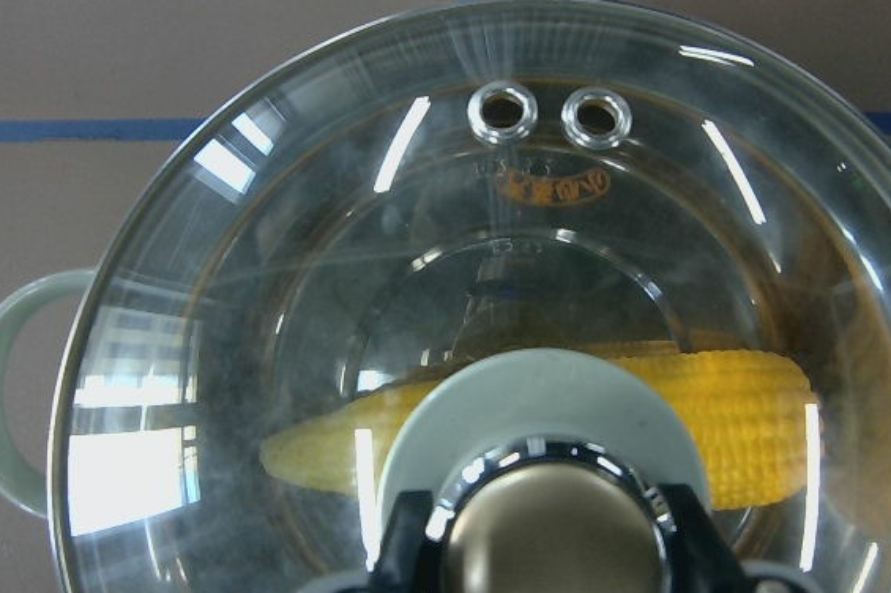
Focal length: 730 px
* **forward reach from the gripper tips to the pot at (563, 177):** 92 mm
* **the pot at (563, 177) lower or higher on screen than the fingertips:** Higher
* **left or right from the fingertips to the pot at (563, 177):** Right
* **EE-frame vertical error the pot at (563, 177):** Up by 78 mm
